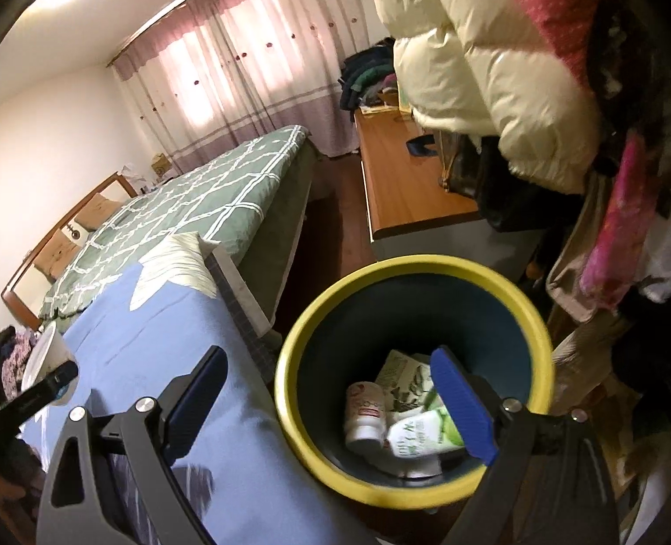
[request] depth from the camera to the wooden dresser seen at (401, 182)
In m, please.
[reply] Approximately 0.684 metres.
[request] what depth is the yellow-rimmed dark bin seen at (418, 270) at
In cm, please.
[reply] Close to 27.7 centimetres.
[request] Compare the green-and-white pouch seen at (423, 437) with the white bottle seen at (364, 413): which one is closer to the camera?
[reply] The green-and-white pouch is closer to the camera.
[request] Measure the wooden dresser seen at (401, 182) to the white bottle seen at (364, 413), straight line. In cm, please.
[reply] About 59.3 centimetres, straight-line.
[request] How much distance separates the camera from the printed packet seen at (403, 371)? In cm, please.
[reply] 31.9 centimetres or so.
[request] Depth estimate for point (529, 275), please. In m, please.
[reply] About 0.379 metres.
